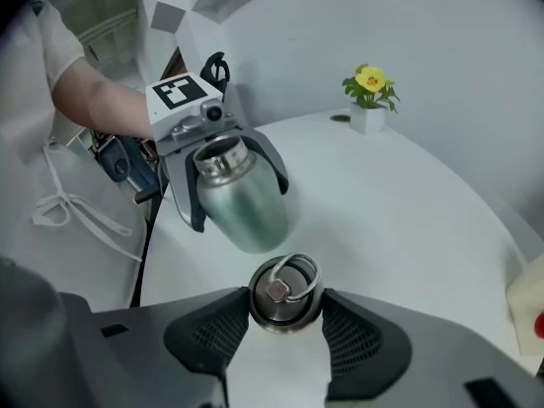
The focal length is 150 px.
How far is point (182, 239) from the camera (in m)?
0.206
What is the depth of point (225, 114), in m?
0.154
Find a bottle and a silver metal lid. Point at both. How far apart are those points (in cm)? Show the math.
Bottle: pixel (240, 196), depth ~ 10.4 cm
Silver metal lid: pixel (224, 153), depth ~ 8.8 cm
Difference in the image plane ~ 2.7 cm
Depth difference = 10.4 - 8.8 = 1.6 cm
Straight-line distance = sqrt(difference in the image plane**2 + depth difference**2) = sqrt(2.7**2 + 1.6**2) = 3.1 cm
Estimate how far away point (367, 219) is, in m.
0.179
